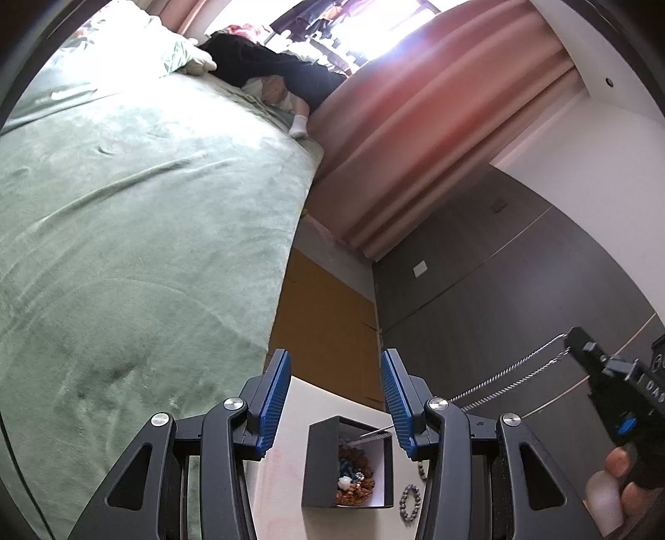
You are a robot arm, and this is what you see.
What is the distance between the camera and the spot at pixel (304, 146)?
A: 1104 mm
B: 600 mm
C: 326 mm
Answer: A
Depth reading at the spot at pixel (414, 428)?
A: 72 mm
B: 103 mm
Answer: A
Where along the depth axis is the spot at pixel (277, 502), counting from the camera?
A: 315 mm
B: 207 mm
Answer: B
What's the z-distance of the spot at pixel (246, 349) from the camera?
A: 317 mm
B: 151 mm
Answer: A
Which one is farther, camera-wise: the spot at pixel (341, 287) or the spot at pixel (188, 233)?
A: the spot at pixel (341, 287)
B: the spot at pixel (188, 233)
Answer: A
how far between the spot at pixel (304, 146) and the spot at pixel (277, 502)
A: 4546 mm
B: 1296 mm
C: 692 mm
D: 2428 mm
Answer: B
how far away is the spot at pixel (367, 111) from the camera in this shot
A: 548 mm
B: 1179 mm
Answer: B
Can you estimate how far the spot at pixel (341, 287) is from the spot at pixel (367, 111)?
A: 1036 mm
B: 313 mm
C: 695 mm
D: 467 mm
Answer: A
